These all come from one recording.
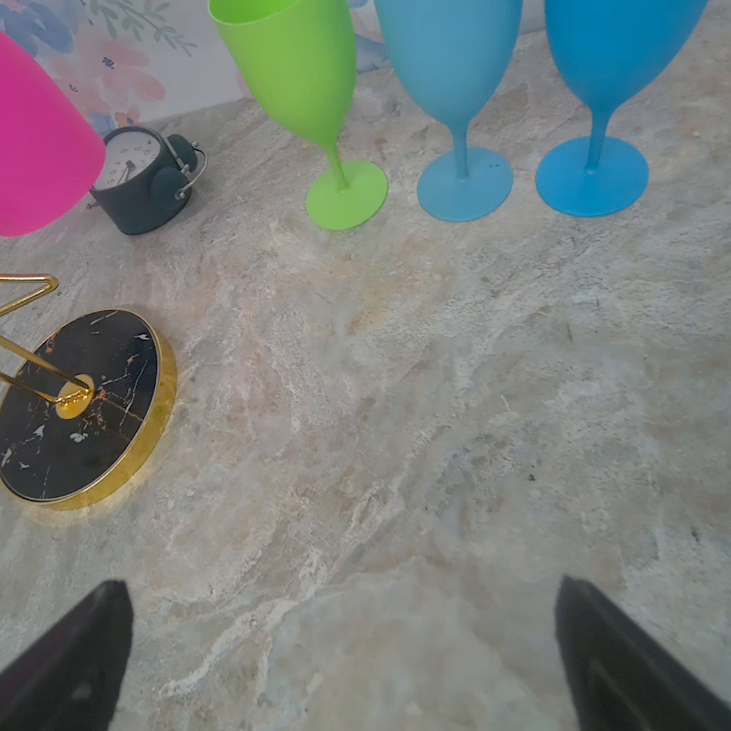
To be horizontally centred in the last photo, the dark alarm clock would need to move right.
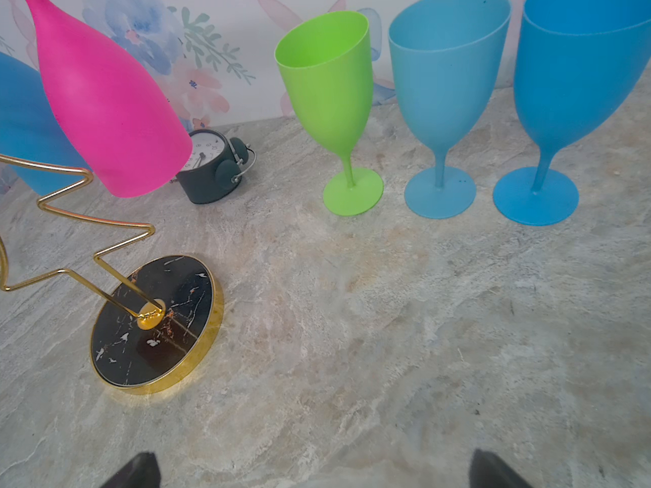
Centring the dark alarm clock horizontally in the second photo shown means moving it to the right.
